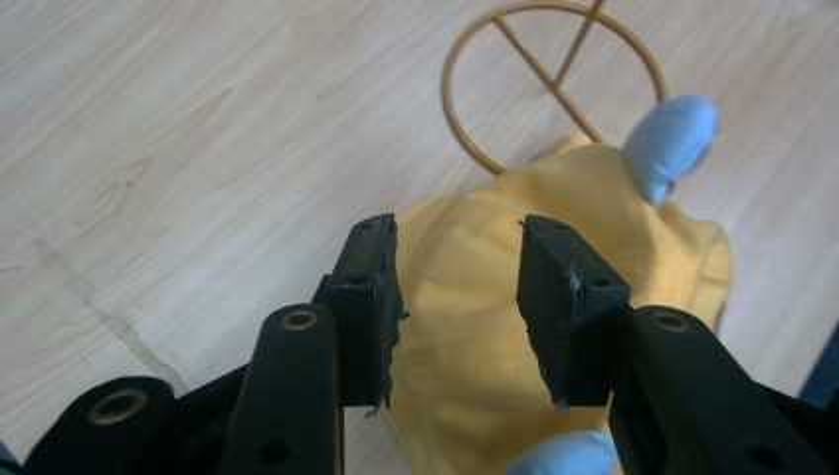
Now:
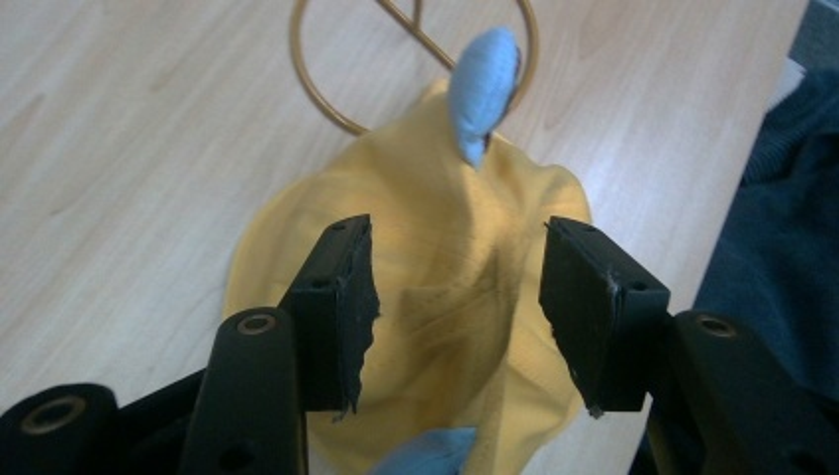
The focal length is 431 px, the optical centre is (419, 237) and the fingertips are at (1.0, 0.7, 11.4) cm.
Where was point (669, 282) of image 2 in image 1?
[774, 366]
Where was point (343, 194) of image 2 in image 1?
[497, 214]
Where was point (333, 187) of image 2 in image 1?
[485, 206]
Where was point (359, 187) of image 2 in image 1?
[513, 210]
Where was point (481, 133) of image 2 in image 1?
[670, 179]
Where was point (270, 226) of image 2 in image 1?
[408, 232]
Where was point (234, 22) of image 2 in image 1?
[396, 55]
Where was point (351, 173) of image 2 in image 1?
[503, 197]
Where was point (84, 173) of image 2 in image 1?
[249, 158]
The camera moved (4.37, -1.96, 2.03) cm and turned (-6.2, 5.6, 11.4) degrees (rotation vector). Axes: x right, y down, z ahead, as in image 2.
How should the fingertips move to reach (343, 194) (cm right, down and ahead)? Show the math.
In image 1: (497, 214)
Lens distortion: small
Without the rotation = (497, 214) rotated by (6.2, -5.6, -11.4) degrees = (444, 157)
Parallax in x = 444 − 343 = 101 px
Pixels from centre = 444 − 419 = 25 px
Depth = (focal length × move right − pixels from centre × move ahead) / parallax = (431 × 4.37 − 25 × 2.03) / 101 = (1883.47 − 50.75) / 101 = 1832.72 / 101 = 18.1 cm
Right of the camera = (x − centre x) × depth / focal length = (343 − 419) × 18.1 / 431 = -3.2 cm
Down from the camera = (y − centre y) × depth / focal length = (194 − 237) × 18.1 / 431 = -1.8 cm
Offset = (right, down, depth) − fingertips = (-3.2, -1.8, 18.1) − (1.0, 0.7, 11.4) = (-4.2, -2.5, 6.7) cm
Between the fingers? no
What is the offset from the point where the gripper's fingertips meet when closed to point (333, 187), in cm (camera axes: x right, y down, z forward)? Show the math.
In image 1: (485, 206)
Lens distortion: small
Without the rotation = (485, 206) rotated by (6.2, -5.6, -11.4) degrees = (431, 151)
Parallax in x = 431 − 333 = 98 px
Pixels from centre = 431 − 419 = 12 px
Depth = (focal length × move right − pixels from centre × move ahead) / parallax = (431 × 4.37 − 12 × 2.03) / 98 = (1883.47 − 24.36) / 98 = 1859.11 / 98 = 19.0 cm
Right of the camera = (x − centre x) × depth / focal length = (333 − 419) × 19.0 / 431 = -3.8 cm
Down from the camera = (y − centre y) × depth / focal length = (187 − 237) × 19.0 / 431 = -2.2 cm
Offset = (right, down, depth) − fingertips = (-3.8, -2.2, 19.0) − (1.0, 0.7, 11.4) = (-4.8, -2.9, 7.6) cm
Between the fingers? no
